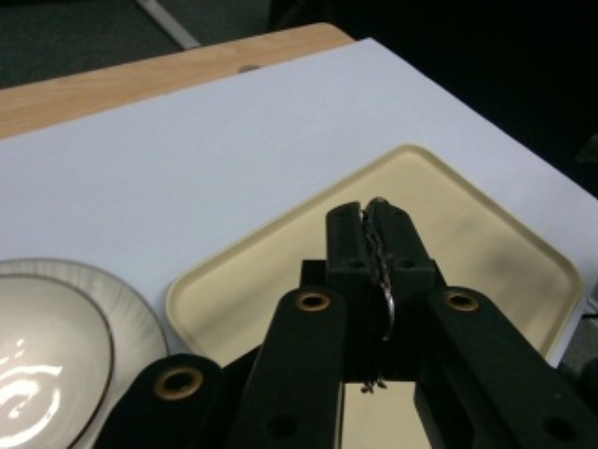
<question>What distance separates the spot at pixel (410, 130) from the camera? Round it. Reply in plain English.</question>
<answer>Maybe 0.56 metres.</answer>
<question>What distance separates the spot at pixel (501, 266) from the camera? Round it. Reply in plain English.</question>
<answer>Maybe 0.43 metres.</answer>
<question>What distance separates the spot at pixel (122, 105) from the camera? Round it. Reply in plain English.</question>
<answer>Maybe 0.48 metres.</answer>
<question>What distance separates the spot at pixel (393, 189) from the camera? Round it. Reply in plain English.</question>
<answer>Maybe 0.47 metres.</answer>
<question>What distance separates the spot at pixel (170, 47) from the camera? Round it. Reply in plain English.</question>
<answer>Maybe 1.66 metres.</answer>
